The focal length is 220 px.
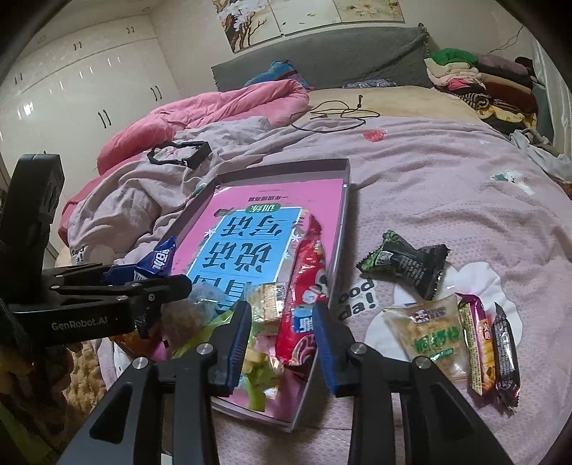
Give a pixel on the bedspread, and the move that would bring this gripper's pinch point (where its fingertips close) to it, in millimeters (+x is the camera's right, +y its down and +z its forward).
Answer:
[447,179], offset (226, -135, 101)

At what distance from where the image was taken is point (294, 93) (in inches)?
31.93

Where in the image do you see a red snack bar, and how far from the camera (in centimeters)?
(307, 293), 13.7 centimeters

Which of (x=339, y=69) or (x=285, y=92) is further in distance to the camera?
(x=339, y=69)

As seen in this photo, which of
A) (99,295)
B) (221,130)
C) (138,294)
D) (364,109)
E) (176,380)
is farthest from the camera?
(364,109)

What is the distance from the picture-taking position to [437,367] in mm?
58

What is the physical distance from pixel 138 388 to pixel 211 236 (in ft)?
0.797

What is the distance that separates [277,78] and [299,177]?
1872mm

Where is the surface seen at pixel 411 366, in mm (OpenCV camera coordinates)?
(49, 44, 65)

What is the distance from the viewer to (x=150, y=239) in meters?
0.344

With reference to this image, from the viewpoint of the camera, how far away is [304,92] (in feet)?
2.689

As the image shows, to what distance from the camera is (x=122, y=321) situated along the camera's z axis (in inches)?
3.38

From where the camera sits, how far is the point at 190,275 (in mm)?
238

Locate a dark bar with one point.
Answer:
[506, 354]

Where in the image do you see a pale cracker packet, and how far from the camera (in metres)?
(429, 333), 0.110 metres

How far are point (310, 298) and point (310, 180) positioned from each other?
21.1cm

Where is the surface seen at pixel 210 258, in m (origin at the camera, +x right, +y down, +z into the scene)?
(-0.085, 0.009, 0.248)

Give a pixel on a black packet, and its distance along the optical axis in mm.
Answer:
(408,265), 142 mm

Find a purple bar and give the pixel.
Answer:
[476, 333]

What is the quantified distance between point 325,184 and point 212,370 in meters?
0.266

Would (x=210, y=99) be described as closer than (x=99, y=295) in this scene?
No

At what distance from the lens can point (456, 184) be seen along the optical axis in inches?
8.53

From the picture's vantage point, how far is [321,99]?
3.391ft
